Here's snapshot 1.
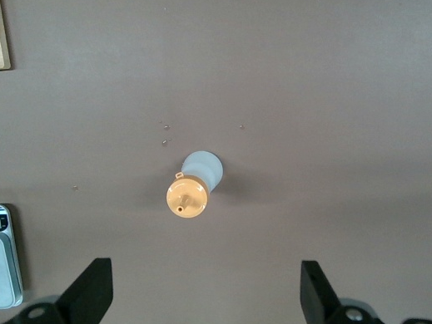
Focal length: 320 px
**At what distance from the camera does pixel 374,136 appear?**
529 mm

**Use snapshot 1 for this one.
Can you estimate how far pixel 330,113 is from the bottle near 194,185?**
271 mm

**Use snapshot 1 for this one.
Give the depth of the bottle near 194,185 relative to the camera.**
415 mm

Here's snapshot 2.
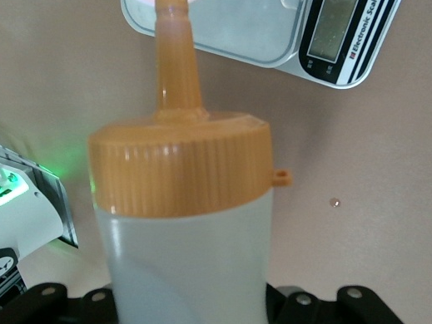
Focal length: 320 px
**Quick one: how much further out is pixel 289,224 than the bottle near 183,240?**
274 mm

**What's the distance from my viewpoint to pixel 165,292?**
84 mm

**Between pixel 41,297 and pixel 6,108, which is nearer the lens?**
pixel 41,297

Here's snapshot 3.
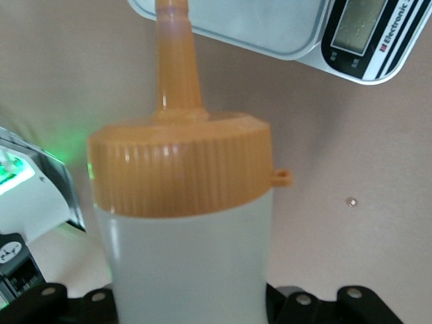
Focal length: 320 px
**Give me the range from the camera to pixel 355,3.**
181 mm

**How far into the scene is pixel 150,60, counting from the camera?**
311 mm

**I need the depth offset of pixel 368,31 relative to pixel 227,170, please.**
106 mm

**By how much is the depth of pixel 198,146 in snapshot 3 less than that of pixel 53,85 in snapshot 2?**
341 mm

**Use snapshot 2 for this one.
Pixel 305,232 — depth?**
350 mm

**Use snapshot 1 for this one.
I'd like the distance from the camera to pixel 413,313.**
589 mm

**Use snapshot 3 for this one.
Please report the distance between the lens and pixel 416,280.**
310 mm

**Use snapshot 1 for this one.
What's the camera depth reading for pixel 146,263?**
621 mm

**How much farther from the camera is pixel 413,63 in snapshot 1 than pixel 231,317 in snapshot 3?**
410 mm

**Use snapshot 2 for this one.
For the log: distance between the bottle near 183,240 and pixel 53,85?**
408 mm

